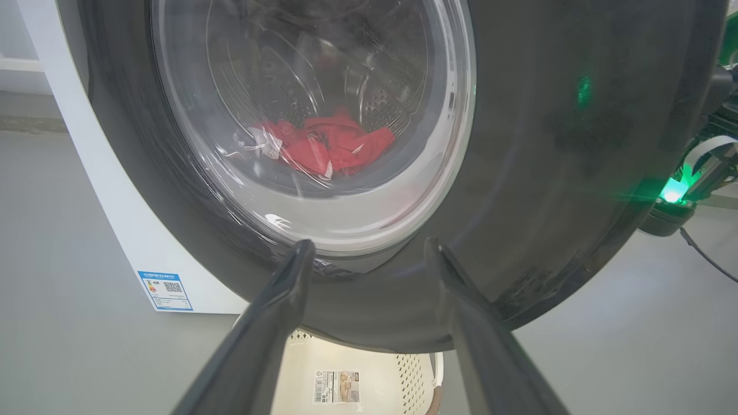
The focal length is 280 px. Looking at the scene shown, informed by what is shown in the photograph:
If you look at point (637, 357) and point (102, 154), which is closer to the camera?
point (102, 154)

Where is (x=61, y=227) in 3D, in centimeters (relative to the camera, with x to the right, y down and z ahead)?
(-83.0, 0.7, 70.9)

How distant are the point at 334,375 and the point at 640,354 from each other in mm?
738

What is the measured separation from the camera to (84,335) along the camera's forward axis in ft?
1.672

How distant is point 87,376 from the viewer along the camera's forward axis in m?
0.457

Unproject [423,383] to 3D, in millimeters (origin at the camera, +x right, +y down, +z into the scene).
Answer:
(83, 246, 430)

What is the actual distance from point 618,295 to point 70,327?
1.360 metres

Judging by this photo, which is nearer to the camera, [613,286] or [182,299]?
[182,299]

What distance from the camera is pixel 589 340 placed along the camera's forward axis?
0.667 meters

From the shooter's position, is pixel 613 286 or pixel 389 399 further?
pixel 613 286

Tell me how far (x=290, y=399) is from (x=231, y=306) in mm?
207

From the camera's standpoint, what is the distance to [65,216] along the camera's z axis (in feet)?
2.425

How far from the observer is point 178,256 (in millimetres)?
454

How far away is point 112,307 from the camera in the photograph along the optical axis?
0.563 m

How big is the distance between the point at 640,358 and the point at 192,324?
3.361 feet

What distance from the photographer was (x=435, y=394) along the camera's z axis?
1.238 feet

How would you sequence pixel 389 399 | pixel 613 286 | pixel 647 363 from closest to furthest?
pixel 389 399 → pixel 647 363 → pixel 613 286

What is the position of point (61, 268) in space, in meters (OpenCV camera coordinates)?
(-0.721, 0.103, 0.616)

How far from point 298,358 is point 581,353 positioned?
0.641 m

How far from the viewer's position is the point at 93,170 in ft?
1.157

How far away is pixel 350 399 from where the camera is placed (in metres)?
0.492

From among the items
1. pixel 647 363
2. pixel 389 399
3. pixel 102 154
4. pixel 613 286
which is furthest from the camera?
pixel 613 286

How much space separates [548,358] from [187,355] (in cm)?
75.2
